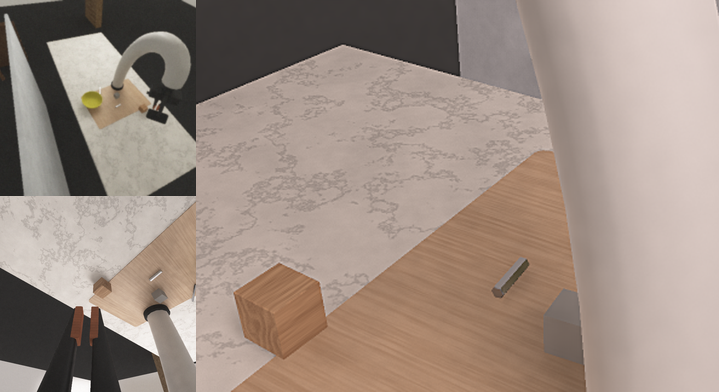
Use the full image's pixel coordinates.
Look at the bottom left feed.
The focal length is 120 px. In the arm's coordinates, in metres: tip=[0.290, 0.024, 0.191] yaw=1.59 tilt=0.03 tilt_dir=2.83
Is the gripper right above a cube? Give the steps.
Cube: pixel (102, 288)
Going straight down, the gripper lands at: (93, 240)
Offset right in the image: about 0.024 m
Offset up in the image: about -0.110 m
Image right, in the arm's axes = (cos(yaw), sin(yaw)) = (cos(1.59), sin(1.59)) = (-0.019, 1.000)
Image up, in the arm's axes = (-sin(yaw), cos(yaw)) = (-1.000, -0.019)
Move = offset right * image right + offset up * image up = 0.024 * (-0.019, 1.000) + (-0.110) * (-1.000, -0.019) = (0.110, 0.026) m
New position = tip + move = (0.290, 0.024) + (0.110, 0.026) = (0.400, 0.050) m
Length of the move = sqrt(0.110^2 + 0.026^2) = 0.113 m
Lined up (within 0.02 m)? 0.113 >= 0.02, so no
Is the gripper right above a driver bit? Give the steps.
Driver bit: pixel (155, 275)
Going straight down, the gripper lands at: (93, 240)
Offset right in the image: about 0.171 m
Offset up in the image: about -0.089 m
Image right, in the arm's axes = (cos(yaw), sin(yaw)) = (cos(1.59), sin(1.59)) = (-0.019, 1.000)
Image up, in the arm's axes = (-sin(yaw), cos(yaw)) = (-1.000, -0.019)
Move = offset right * image right + offset up * image up = 0.171 * (-0.019, 1.000) + (-0.089) * (-1.000, -0.019) = (0.086, 0.173) m
New position = tip + move = (0.290, 0.024) + (0.086, 0.173) = (0.376, 0.197) m
Length of the move = sqrt(0.086^2 + 0.173^2) = 0.193 m
Lined up (within 0.02 m)? 0.193 >= 0.02, so no
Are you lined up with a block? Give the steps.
Block: pixel (159, 296)
Going straight down, the gripper lands at: (93, 240)
Offset right in the image: about 0.196 m
Offset up in the image: about -0.148 m
Image right, in the arm's axes = (cos(yaw), sin(yaw)) = (cos(1.59), sin(1.59)) = (-0.019, 1.000)
Image up, in the arm's axes = (-sin(yaw), cos(yaw)) = (-1.000, -0.019)
Move = offset right * image right + offset up * image up = 0.196 * (-0.019, 1.000) + (-0.148) * (-1.000, -0.019) = (0.144, 0.199) m
New position = tip + move = (0.290, 0.024) + (0.144, 0.199) = (0.434, 0.223) m
Length of the move = sqrt(0.144^2 + 0.199^2) = 0.246 m
Lined up (within 0.02 m)? 0.246 >= 0.02, so no
